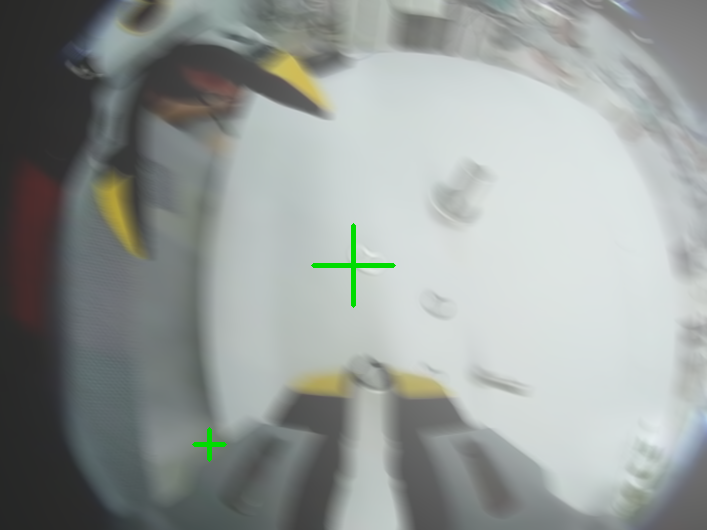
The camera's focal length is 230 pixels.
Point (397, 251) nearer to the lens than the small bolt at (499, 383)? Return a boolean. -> False
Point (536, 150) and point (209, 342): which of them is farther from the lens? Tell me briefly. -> Point (536, 150).
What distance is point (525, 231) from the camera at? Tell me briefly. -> The depth is 20.2 cm.
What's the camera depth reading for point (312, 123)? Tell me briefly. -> 24.6 cm, roughly.
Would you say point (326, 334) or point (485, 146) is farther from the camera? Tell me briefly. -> Point (485, 146).
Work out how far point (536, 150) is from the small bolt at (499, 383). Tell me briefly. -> Somewhere around 31.8 cm.
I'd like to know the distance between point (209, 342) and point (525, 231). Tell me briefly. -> About 33.3 cm apart.
